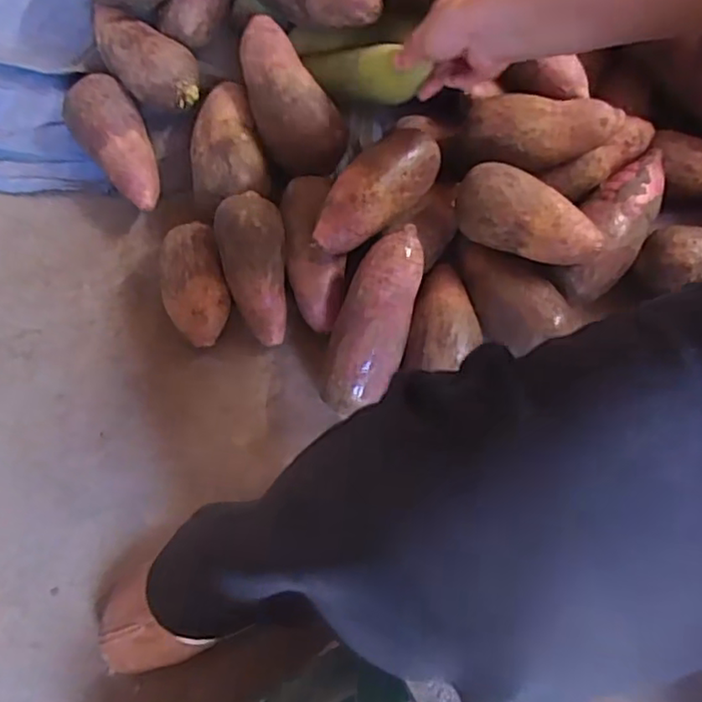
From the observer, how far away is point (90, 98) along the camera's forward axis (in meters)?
0.648

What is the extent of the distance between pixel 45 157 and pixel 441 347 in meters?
0.488

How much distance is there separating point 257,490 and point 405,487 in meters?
0.447

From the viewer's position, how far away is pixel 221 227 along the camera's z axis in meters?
0.598

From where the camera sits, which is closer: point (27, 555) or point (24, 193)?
point (27, 555)

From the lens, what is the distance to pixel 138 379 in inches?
25.57

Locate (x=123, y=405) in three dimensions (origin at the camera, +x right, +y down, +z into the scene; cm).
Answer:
(-23.2, 5.5, 64.6)

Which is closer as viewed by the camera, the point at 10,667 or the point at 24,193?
the point at 10,667

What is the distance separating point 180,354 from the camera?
65.6cm

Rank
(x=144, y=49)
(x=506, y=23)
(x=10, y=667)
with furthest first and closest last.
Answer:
(x=144, y=49), (x=10, y=667), (x=506, y=23)

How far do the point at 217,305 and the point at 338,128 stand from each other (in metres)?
0.214

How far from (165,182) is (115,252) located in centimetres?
9.7

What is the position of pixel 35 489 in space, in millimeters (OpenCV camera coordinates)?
(-312, 137, 626)

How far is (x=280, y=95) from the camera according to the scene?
62.1cm

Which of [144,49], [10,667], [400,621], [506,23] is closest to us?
[400,621]

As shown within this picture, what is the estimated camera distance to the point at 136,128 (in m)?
0.665

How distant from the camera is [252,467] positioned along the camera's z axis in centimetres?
63.4

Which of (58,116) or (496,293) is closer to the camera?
(496,293)

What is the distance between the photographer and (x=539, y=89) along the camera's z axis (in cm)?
63.1

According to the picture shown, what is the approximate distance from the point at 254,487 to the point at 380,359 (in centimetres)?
18.1

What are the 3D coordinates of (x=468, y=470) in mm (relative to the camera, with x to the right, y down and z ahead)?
(35, 36, 194)

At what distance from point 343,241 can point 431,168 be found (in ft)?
0.372

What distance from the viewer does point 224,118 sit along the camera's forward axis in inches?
25.36
